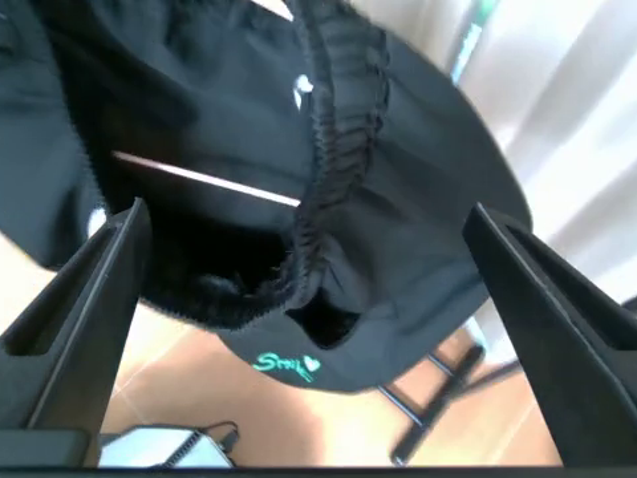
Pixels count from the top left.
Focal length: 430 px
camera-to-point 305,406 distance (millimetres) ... 1192
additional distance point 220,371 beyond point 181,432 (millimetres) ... 305
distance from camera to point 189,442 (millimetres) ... 890
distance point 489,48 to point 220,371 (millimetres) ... 1022
